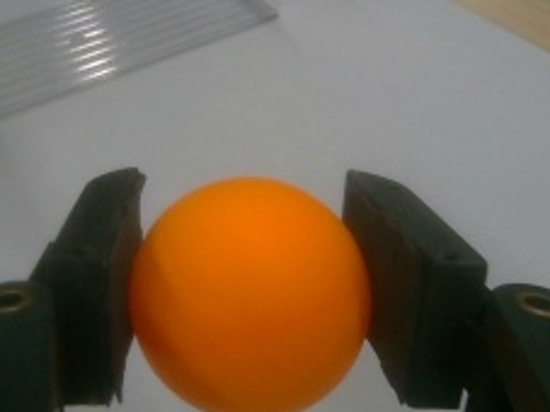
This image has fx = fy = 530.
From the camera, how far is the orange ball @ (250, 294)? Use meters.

0.069 meters.

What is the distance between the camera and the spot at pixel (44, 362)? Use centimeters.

4.8 centimeters.

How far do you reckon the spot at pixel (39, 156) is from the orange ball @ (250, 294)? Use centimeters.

21.6 centimeters.

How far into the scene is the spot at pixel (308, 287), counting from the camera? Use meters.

0.071 meters.

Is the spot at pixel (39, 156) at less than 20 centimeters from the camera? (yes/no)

No.

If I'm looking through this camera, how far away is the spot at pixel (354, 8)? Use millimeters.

356 millimeters.

